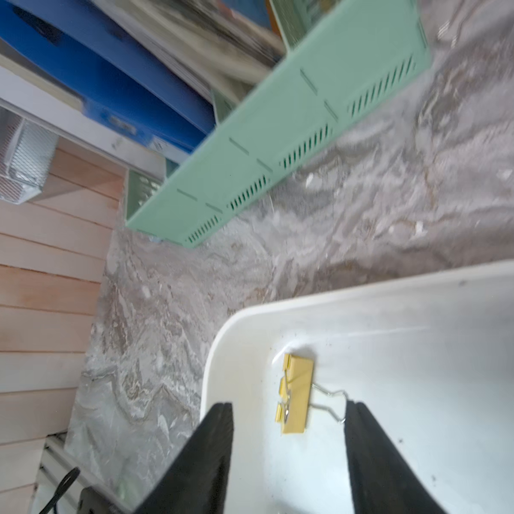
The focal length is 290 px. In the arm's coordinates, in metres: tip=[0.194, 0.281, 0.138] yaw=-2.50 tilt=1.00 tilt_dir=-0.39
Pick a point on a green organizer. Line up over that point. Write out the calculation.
Green organizer: pixel (360, 50)
Spot straight below the gripper: (411, 393)
Offset right in the image ≈ 0.007 m (measured in the arm's xy plane; from this camera angle, the point appears left of the landing spot)
Offset up in the image ≈ 0.222 m
Image right, in the arm's axes = (cos(yaw), sin(yaw)) = (cos(-2.50), sin(-2.50)) = (-0.801, -0.598)
Image up, in the arm's axes = (-sin(yaw), cos(yaw)) = (0.598, -0.801)
Move = offset right · image right + offset up · image up = 0.007 · (-0.801, -0.598) + 0.222 · (0.598, -0.801) = (0.127, -0.182) m
Target = tip + move = (0.194, 0.281) + (0.127, -0.182) = (0.321, 0.099) m
Distance to move = √(0.127² + (-0.182)²) = 0.222 m
Already lined up (within 0.02 m)? 0.222 ≥ 0.02, so no
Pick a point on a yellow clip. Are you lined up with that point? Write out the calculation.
Yellow clip: pixel (297, 381)
Spot straight below the gripper: (411, 393)
Offset right in the image ≈ -0.082 m
Offset up in the image ≈ 0.004 m
Image right, in the arm's axes = (cos(yaw), sin(yaw)) = (cos(-2.50), sin(-2.50)) = (-0.801, -0.598)
Image up, in the arm's axes = (-sin(yaw), cos(yaw)) = (0.598, -0.801)
Move = offset right · image right + offset up · image up = -0.082 · (-0.801, -0.598) + 0.004 · (0.598, -0.801) = (0.068, 0.046) m
Target = tip + move = (0.194, 0.281) + (0.068, 0.046) = (0.262, 0.327) m
Distance to move = √(0.068² + 0.046²) = 0.082 m
Lined up (within 0.02 m)? 0.082 ≥ 0.02, so no
